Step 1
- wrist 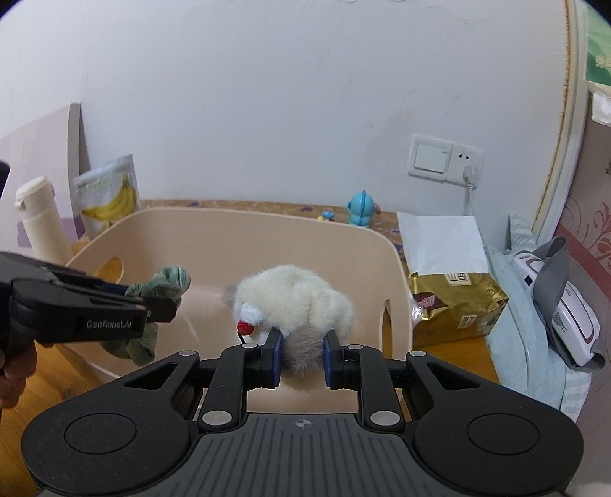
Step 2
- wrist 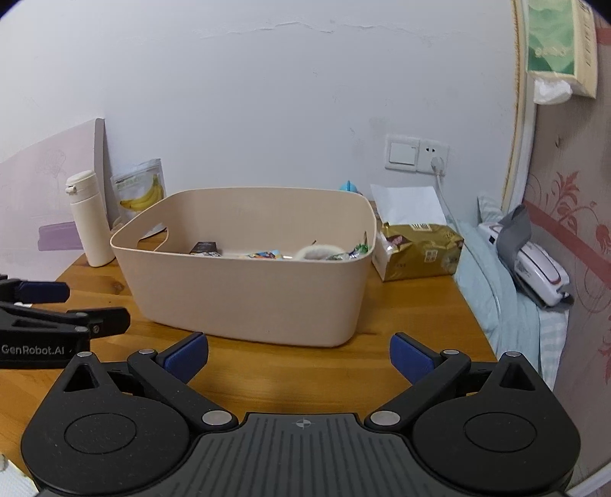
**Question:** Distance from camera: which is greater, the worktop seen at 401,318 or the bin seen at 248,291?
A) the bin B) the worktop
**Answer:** B)

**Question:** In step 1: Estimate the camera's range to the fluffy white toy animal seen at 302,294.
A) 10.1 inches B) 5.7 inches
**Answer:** B)

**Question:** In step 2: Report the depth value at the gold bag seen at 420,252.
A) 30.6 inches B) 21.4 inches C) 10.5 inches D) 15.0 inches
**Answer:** D)

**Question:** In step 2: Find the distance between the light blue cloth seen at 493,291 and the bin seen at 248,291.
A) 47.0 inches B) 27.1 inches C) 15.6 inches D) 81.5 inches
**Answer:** C)

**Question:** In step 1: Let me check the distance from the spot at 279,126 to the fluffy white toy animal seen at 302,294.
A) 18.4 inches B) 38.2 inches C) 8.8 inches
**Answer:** A)

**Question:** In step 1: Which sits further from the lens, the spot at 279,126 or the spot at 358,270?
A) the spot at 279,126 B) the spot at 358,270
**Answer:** A)

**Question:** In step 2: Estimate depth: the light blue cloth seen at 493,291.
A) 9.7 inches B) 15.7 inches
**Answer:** B)

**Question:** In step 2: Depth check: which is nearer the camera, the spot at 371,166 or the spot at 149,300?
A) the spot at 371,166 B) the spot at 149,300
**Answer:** B)

